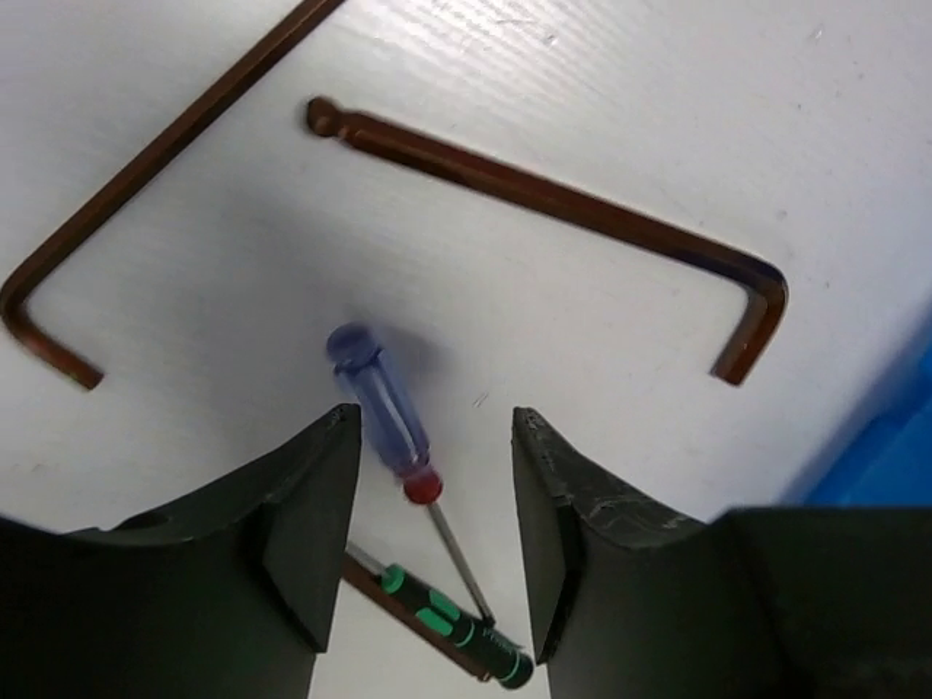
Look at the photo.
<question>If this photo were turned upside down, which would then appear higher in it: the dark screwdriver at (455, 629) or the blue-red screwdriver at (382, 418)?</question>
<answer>the dark screwdriver</answer>
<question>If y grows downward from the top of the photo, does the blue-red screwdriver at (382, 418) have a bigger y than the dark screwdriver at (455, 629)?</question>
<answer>no</answer>
